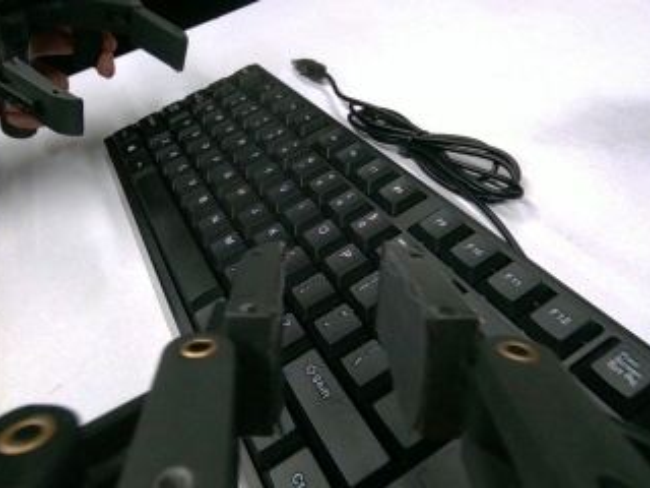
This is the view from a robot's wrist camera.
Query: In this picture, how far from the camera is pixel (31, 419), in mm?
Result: approximately 56 mm
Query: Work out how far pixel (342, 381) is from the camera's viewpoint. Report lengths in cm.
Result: approximately 15.5 cm
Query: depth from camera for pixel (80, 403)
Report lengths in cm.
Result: approximately 17.8 cm
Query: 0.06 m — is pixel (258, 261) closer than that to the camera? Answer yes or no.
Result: no
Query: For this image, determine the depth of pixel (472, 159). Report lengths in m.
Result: approximately 0.240 m
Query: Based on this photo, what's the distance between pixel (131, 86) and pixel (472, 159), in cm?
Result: approximately 31.3 cm
